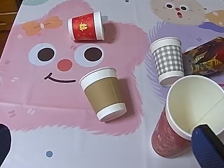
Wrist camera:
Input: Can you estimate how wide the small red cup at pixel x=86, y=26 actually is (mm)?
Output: 85mm
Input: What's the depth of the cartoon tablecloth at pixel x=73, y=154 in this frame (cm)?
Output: 37.7cm
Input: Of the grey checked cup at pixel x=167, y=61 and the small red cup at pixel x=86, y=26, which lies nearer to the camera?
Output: The grey checked cup
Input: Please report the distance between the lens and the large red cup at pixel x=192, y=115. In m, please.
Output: 0.284m
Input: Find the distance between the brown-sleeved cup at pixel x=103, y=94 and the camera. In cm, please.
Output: 39.1cm
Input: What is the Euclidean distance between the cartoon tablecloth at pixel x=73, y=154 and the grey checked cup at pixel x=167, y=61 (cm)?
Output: 26.5cm
